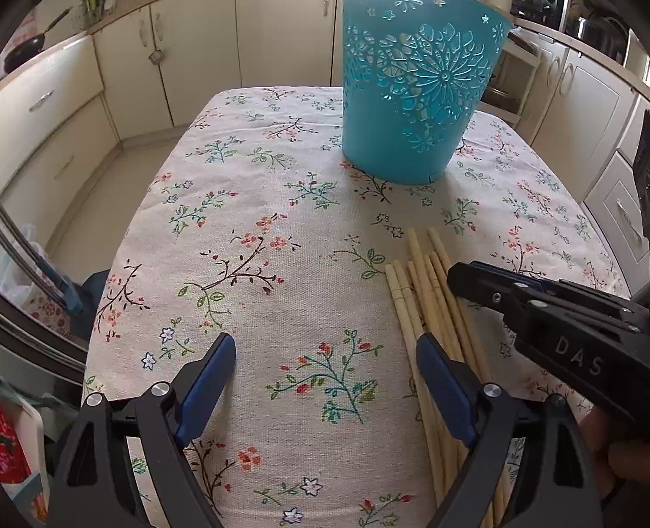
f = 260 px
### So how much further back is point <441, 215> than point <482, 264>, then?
About 4.7 centimetres

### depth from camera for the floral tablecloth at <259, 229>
About 16.2 centimetres

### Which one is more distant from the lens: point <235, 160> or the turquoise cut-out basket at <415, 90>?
Point <235, 160>

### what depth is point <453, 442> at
About 9.0 centimetres

